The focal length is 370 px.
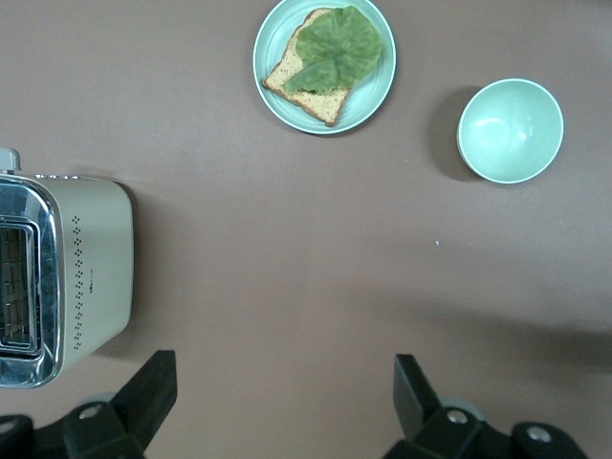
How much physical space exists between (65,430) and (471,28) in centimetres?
62.2

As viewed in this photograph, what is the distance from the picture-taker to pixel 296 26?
0.53 meters

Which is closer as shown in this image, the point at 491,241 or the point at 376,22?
the point at 376,22

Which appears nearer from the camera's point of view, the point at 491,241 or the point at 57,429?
the point at 57,429

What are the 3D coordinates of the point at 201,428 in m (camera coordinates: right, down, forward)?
(-0.182, 0.331, 0.624)

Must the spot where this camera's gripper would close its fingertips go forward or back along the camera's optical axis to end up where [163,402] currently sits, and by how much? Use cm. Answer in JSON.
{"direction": "back", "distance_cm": 2.4}

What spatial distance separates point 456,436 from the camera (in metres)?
0.10

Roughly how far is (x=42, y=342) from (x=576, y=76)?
30.89 inches

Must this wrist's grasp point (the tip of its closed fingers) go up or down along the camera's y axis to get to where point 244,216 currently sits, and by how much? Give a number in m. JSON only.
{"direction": "up", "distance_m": 0.089}

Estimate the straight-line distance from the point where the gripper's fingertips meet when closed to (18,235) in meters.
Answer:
0.42

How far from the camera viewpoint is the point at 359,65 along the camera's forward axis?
50.9 cm

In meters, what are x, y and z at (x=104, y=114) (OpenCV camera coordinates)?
(-0.314, -0.184, 0.565)

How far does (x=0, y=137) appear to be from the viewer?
577 mm

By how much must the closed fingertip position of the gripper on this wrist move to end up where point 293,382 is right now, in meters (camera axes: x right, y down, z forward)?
(-0.016, 0.180, 0.440)

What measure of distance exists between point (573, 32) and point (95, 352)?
879mm

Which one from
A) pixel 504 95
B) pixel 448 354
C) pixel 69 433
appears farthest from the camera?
pixel 448 354

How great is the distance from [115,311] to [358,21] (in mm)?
534

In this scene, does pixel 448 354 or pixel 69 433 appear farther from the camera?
pixel 448 354

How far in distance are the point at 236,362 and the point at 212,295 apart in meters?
0.12

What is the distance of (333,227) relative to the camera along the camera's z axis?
569 mm

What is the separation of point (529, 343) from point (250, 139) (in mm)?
536

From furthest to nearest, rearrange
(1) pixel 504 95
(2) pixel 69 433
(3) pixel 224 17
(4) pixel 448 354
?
1. (4) pixel 448 354
2. (3) pixel 224 17
3. (1) pixel 504 95
4. (2) pixel 69 433

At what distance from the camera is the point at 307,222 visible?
1.869 ft

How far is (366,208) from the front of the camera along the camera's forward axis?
56.3 centimetres

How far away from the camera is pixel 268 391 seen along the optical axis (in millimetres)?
609

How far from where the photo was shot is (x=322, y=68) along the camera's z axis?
0.50 meters

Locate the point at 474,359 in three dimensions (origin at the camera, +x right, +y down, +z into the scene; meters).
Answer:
(0.262, 0.198, 0.583)
